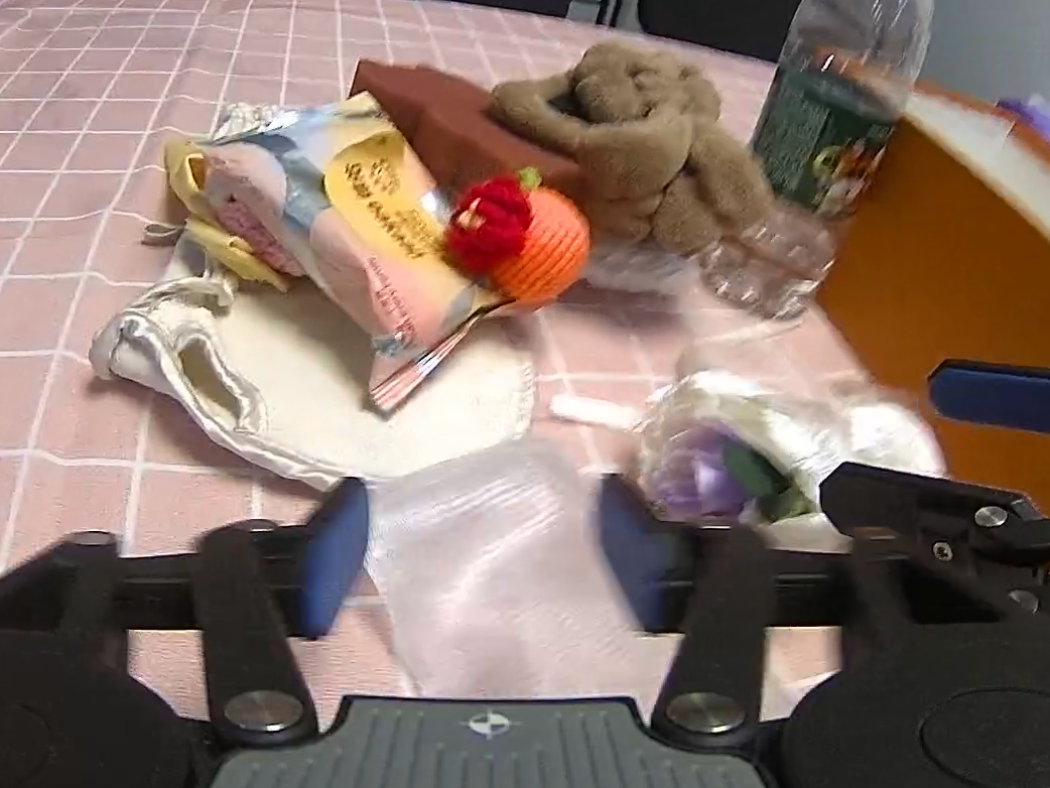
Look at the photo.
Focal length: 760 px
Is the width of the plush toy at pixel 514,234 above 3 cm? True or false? true
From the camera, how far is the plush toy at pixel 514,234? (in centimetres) 27.2
